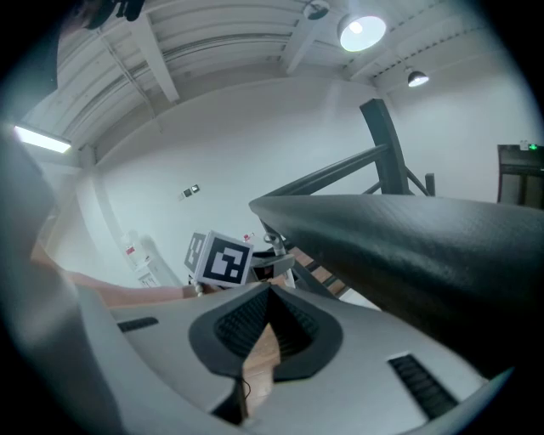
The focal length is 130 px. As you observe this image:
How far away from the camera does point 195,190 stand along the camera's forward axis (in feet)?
5.01

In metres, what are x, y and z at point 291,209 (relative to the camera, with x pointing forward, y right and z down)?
(0.163, 0.024, -0.010)

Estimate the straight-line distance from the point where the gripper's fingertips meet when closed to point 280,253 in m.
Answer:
0.15

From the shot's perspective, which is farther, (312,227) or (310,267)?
(310,267)

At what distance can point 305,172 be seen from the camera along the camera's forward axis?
1.95m

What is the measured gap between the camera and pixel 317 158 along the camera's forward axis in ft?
6.50

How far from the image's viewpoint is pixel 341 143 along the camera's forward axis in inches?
82.51

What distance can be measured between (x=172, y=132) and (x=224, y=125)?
738 mm

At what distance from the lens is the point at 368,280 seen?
65mm

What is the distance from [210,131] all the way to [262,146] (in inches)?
29.93

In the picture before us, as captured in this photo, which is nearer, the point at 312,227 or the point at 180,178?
the point at 312,227

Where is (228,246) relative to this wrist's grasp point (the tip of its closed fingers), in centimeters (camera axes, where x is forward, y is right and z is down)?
(5.1, -5.0, -1.4)

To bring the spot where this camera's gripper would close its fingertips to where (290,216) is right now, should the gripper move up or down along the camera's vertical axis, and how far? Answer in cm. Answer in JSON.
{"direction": "up", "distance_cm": 5.4}

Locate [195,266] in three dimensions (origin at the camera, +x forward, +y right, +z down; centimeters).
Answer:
(13.5, -9.3, 6.0)

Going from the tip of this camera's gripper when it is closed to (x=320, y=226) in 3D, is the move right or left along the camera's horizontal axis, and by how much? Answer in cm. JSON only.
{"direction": "right", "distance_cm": 4.6}

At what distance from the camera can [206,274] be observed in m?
0.14

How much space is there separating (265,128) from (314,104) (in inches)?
47.04

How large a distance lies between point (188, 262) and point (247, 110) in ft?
7.14

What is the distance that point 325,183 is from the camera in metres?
0.53

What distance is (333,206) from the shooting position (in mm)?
101

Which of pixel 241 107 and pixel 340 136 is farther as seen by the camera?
pixel 340 136

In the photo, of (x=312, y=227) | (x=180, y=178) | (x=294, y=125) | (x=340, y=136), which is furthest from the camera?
(x=340, y=136)

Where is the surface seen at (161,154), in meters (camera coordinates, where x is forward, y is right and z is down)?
(1.311, -1.494, -0.849)

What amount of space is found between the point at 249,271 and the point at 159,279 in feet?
6.18

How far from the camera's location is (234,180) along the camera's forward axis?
5.438 ft

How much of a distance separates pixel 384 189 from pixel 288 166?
138.5cm

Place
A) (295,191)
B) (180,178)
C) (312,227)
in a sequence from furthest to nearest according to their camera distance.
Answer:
(180,178)
(295,191)
(312,227)
